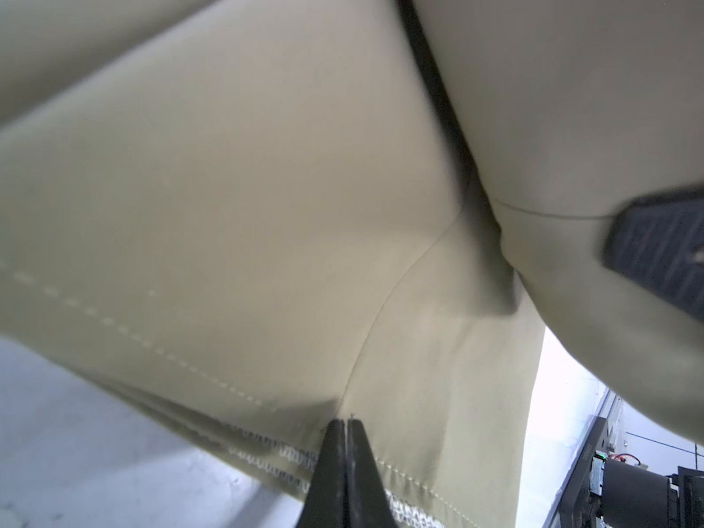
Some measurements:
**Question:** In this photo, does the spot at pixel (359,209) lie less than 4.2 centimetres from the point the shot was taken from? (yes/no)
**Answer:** no

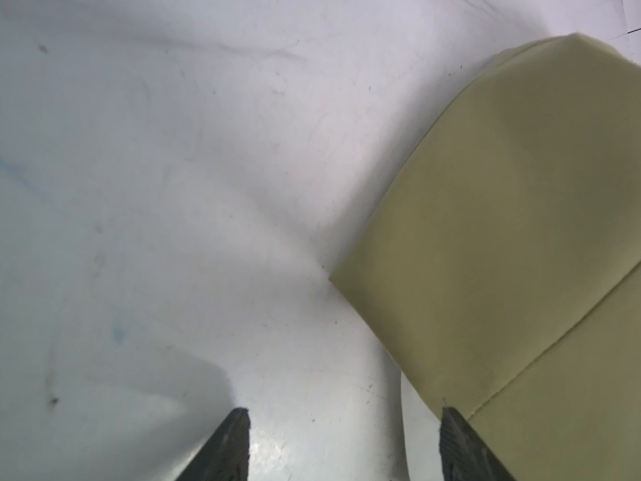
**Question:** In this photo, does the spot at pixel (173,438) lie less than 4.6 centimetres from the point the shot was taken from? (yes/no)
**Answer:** no

